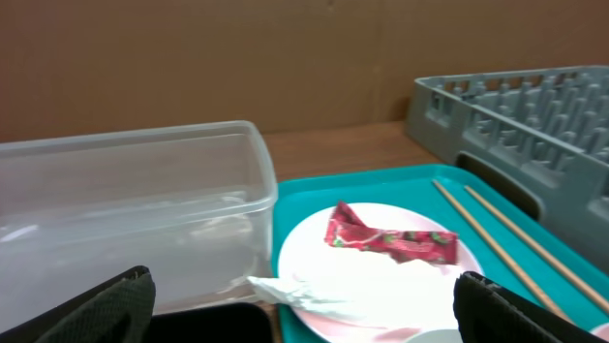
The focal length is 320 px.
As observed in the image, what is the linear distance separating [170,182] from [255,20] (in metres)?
0.301

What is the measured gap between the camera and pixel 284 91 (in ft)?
1.931

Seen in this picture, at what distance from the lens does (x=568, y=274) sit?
0.300 meters

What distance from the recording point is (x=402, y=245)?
293 mm

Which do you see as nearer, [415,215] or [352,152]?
[415,215]

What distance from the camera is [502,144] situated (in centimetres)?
41.6

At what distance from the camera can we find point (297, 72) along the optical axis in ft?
1.894

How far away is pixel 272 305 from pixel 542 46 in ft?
2.612

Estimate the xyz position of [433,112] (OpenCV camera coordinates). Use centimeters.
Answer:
(22.3, -10.1, 54.1)

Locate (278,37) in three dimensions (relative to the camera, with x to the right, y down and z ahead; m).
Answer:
(-0.045, -0.230, 0.539)

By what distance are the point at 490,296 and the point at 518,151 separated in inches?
15.53

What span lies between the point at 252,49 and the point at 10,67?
36.1cm

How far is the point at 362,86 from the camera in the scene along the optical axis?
0.625 m

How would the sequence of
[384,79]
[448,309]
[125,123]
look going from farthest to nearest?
1. [384,79]
2. [125,123]
3. [448,309]

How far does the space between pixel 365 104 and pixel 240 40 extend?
10.77 inches

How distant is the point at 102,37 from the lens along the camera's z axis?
477 millimetres

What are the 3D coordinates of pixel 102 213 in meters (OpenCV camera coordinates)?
(-0.250, 0.052, 0.387)

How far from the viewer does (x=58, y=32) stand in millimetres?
461

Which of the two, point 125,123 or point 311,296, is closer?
point 311,296

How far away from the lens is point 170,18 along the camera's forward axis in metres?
0.487

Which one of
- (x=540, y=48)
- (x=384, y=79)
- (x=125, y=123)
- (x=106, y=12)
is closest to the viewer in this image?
(x=106, y=12)

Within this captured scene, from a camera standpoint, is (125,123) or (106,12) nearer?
(106,12)

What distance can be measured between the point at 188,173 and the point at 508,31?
0.691 metres
